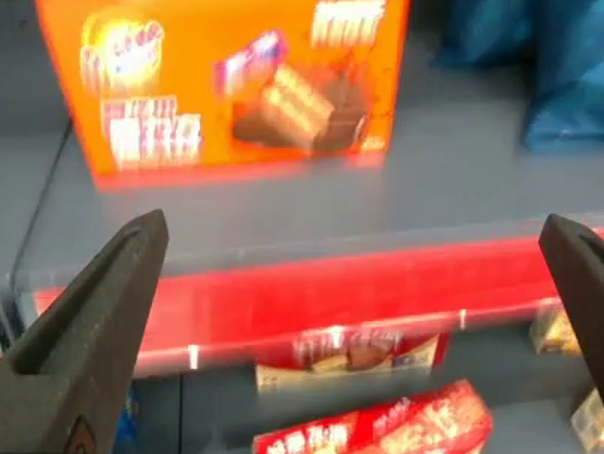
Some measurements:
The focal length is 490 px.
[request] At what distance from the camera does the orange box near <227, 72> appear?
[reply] 269 mm
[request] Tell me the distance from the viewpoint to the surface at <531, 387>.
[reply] 640 mm
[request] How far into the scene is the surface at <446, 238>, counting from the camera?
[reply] 254 mm
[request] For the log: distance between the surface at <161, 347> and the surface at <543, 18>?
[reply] 335 mm
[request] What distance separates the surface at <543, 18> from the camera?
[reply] 344 mm
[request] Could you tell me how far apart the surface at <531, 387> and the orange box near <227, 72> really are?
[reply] 593 mm
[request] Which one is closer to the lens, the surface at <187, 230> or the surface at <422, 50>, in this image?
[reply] The surface at <187, 230>
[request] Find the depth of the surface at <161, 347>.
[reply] 244 mm
